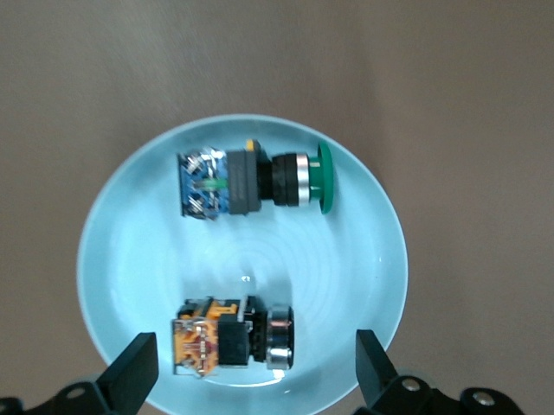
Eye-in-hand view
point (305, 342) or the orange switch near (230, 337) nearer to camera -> the orange switch near (230, 337)
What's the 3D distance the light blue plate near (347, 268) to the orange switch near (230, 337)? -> 3.2 inches
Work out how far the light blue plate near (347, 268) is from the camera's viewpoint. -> 8.2 inches
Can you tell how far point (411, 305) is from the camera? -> 8.6 inches
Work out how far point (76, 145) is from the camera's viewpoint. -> 7.6 inches
